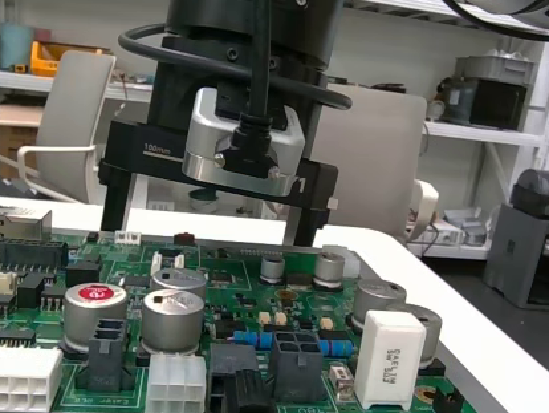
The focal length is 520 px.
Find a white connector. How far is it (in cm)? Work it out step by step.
Pixel: (175, 384)
Edge pixels: (147, 384), (205, 386)
Size in the image = √((205 - 147)² + (386 - 384)²) = 58 px
Real size ≈ 1.4 cm
Distance from the camera = focal length × real size / size in the image = 520 × 1.4 / 58 = 12.6 cm
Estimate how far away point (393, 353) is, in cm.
14.1
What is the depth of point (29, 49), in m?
2.351
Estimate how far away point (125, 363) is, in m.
0.149
